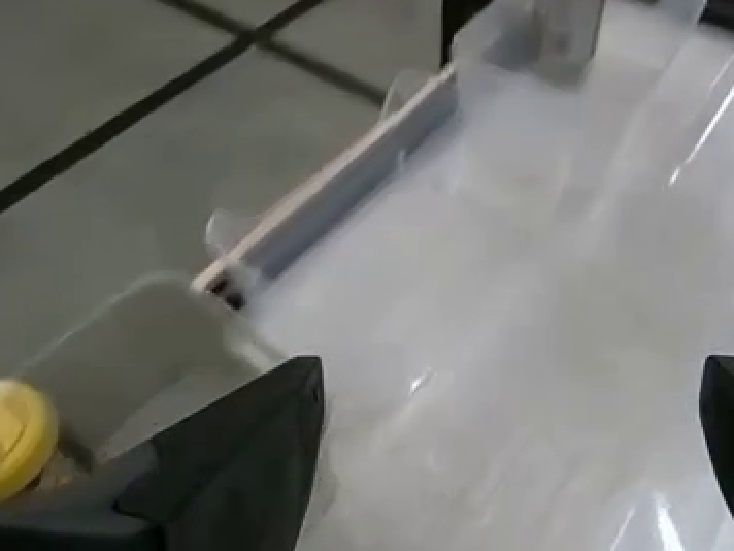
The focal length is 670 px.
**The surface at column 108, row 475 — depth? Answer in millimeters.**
Approx. 69 millimeters

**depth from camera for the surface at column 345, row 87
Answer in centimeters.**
Approx. 190.9 centimeters

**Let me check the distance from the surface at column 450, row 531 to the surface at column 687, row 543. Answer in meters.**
Approx. 0.123 meters

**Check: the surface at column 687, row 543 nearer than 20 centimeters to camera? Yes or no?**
No

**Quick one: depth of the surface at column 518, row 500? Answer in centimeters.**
Approx. 35.2 centimeters

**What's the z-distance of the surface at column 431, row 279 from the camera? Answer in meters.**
Approx. 0.447 meters

